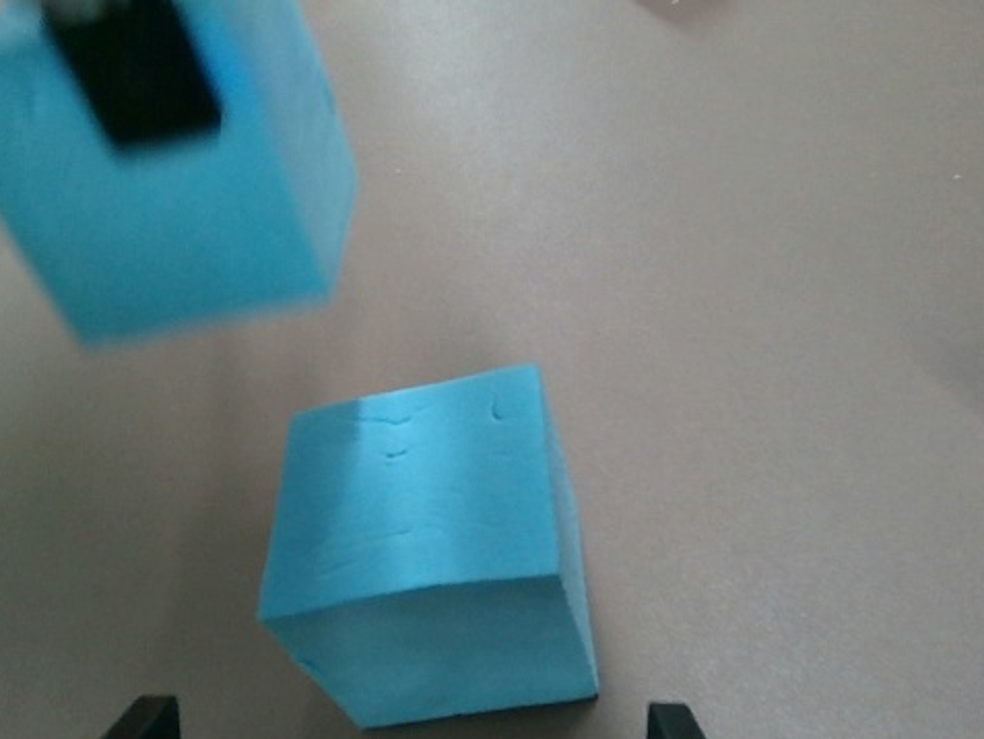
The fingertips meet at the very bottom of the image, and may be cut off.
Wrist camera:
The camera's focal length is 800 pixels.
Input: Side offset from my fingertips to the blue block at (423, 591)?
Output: Right 1 millimeter
